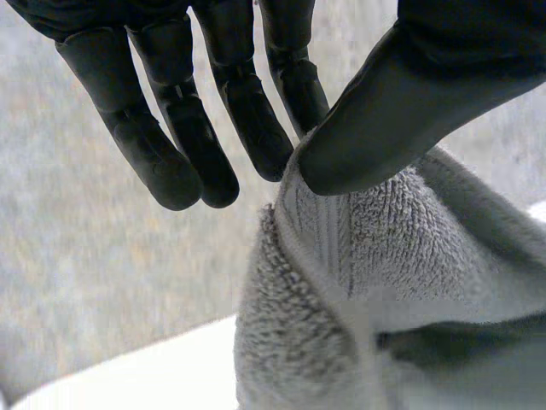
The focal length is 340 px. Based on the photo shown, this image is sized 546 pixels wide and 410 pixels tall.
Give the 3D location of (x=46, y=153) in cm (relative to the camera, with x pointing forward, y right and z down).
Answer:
(47.0, -32.2, -7.7)

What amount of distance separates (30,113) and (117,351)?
38.2 centimetres

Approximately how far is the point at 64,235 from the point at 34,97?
19.6cm

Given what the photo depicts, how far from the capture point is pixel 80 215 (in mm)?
494

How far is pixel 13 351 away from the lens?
0.505 meters

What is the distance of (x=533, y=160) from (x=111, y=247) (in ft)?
2.624

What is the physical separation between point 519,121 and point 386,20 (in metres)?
0.336

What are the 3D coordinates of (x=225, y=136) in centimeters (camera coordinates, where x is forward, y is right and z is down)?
(52.3, -7.5, -11.2)

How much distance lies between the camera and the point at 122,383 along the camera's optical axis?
0.467 m

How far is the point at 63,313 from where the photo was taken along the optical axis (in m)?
0.512

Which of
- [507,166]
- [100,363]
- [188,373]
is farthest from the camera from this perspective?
[507,166]

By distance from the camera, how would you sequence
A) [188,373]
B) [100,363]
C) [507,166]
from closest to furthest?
[188,373], [100,363], [507,166]

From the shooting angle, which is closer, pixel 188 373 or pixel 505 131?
pixel 188 373

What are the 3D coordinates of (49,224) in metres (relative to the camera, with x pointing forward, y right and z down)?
(0.486, -0.328, 0.024)

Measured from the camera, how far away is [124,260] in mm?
519

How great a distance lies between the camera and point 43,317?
1.661ft

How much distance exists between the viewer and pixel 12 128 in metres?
0.456

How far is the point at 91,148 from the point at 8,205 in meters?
0.140

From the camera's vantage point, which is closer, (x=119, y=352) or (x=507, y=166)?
(x=119, y=352)

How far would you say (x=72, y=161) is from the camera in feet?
1.571

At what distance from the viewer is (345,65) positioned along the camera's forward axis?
543 mm

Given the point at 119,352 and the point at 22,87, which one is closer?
the point at 22,87

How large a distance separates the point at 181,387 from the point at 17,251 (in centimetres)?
31.0
